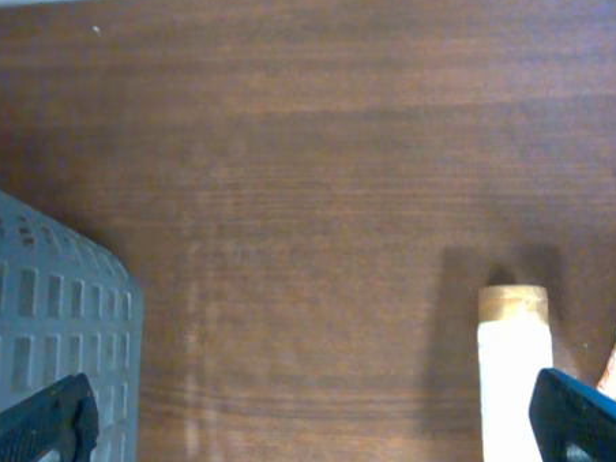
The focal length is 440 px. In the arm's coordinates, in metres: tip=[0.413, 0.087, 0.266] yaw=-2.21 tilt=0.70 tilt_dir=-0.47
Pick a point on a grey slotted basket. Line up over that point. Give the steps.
Grey slotted basket: pixel (10, 299)
Spot straight below the gripper: (362, 359)
Gap right in the picture ≈ -0.167 m
Gap up in the picture ≈ 0.032 m
Picture right, in the arm's axes = (cos(yaw), sin(yaw)) = (cos(-2.21), sin(-2.21)) = (-0.597, -0.803)
Picture up, in the arm's axes = (-sin(yaw), cos(yaw)) = (0.803, -0.597)
Move = gap right * picture right + gap up * picture up = -0.167 * (-0.597, -0.803) + 0.032 * (0.803, -0.597) = (0.125, 0.115) m
Goal = tip + move = (0.413, 0.087) + (0.125, 0.115) = (0.538, 0.202) m
Distance to move = sqrt(0.125^2 + 0.115^2) = 0.170 m
Lined up already (within 0.02 m)? 0.170 >= 0.02, so no
